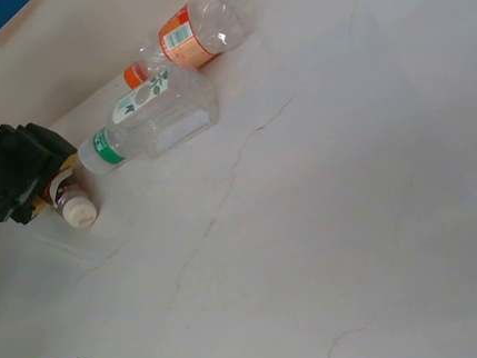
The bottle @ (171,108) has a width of 2.6 inches.
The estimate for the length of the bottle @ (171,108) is 6.5 inches.
